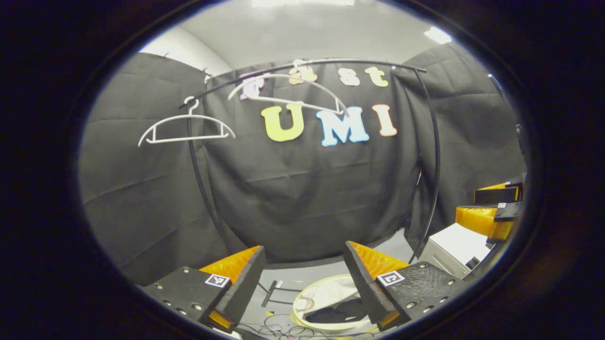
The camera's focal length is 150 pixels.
### At what distance from the camera does the spot at pixel (x=265, y=202) appear?
40.2 inches.

### For this image, is the spot at pixel (x=231, y=110) less than 30 inches away from the camera? Write 1 for yes and 0 for no.
0

### Which of these two is further from the camera: the spot at pixel (x=263, y=225), the black rail at (x=312, y=62)?
The spot at pixel (x=263, y=225) is farther.

